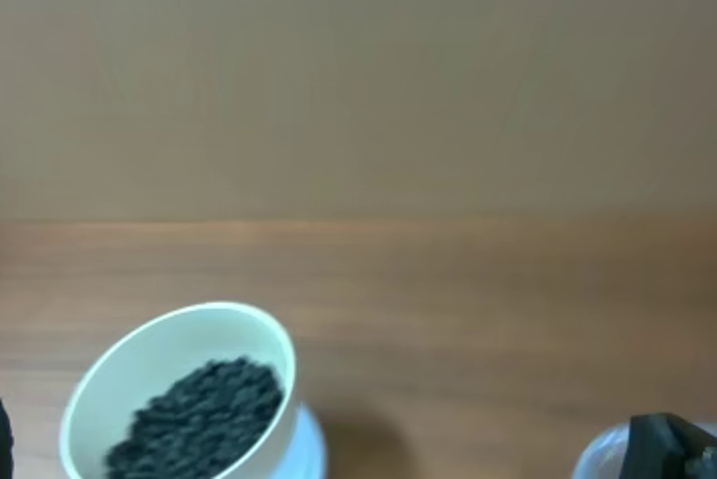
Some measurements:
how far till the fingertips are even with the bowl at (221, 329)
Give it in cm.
35.7 centimetres
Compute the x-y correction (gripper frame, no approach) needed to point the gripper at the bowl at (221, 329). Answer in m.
Left by 0.087 metres, down by 0.233 metres
